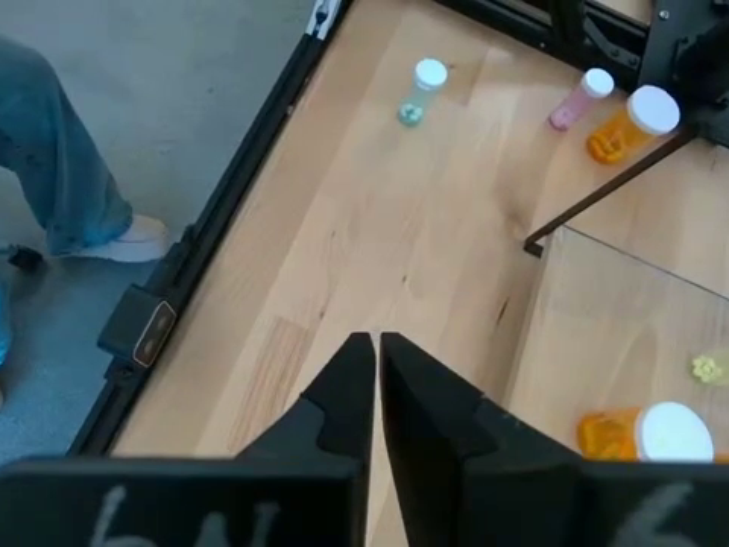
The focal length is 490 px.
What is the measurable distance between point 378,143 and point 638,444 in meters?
0.30

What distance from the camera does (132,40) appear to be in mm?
1323

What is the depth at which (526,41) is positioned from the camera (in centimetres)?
52.1

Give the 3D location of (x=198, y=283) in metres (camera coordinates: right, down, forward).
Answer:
(-0.131, 0.008, 0.377)

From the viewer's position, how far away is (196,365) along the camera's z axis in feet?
1.18

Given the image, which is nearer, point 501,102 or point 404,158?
point 404,158

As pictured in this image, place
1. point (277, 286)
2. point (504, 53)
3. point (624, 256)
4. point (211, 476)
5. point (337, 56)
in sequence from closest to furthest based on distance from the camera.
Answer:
1. point (211, 476)
2. point (277, 286)
3. point (624, 256)
4. point (337, 56)
5. point (504, 53)

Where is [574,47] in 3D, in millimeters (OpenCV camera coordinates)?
(211, -228, 510)

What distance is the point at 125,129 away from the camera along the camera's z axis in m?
1.24

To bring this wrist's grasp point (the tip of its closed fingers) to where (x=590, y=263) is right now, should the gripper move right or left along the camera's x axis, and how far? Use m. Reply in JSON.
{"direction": "right", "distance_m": 0.177}

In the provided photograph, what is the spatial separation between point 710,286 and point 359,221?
33.6 centimetres

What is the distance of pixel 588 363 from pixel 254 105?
119.1 cm

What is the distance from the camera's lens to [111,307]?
1104 mm

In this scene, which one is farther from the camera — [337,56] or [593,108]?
[593,108]

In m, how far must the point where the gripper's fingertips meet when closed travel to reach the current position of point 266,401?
0.27

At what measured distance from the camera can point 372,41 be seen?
19.02 inches

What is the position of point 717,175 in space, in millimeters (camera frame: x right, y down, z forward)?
(358, -100, 525)

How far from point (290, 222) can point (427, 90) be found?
6.22 inches

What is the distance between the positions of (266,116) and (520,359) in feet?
0.96

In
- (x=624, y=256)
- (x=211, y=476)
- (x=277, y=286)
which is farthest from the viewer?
(x=624, y=256)

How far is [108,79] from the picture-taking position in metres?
1.27

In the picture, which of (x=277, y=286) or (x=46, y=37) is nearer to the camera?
(x=277, y=286)

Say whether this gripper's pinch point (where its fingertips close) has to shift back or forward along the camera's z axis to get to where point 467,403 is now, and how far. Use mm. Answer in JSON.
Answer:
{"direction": "back", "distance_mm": 37}

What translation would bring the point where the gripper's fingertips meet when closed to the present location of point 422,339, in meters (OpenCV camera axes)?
(0.045, 0.035, 0.293)

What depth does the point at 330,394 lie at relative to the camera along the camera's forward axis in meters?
0.07

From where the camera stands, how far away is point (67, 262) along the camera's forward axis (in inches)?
43.78

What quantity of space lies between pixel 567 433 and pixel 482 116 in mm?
295
